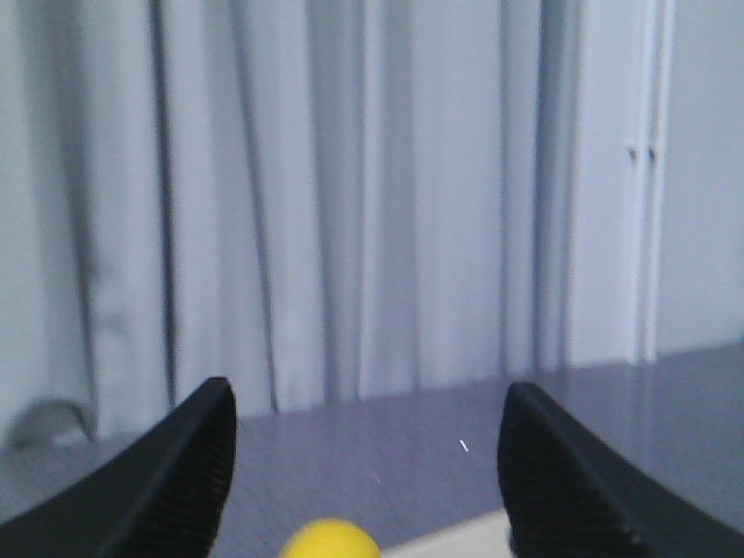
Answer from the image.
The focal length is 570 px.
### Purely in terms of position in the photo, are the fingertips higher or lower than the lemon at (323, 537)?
The fingertips are higher in the photo.

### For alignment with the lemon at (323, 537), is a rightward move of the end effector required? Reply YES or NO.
NO.

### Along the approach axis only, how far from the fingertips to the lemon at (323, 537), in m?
Roughly 0.153 m ahead of the tips.

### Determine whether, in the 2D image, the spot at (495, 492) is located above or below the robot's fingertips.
The spot at (495, 492) appears below the robot's fingertips in the 2D image.

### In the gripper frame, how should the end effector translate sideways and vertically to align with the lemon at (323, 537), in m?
You'd move 0.025 m to the left and 0.192 m down.

